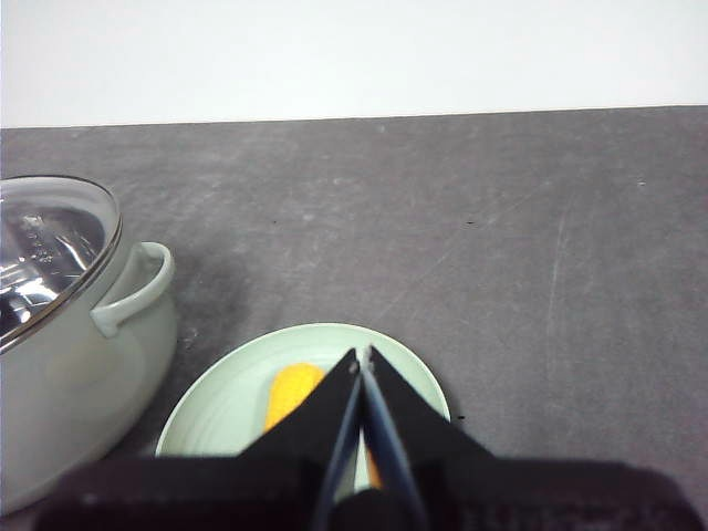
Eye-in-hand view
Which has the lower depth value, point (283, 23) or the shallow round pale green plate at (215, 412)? The shallow round pale green plate at (215, 412)
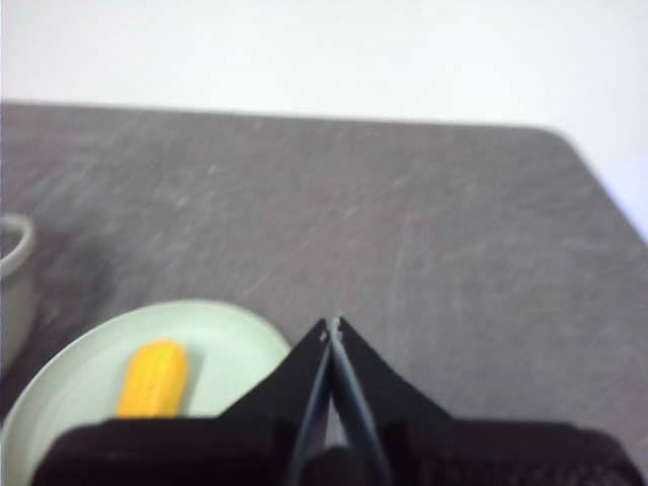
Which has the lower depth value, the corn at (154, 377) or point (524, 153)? The corn at (154, 377)
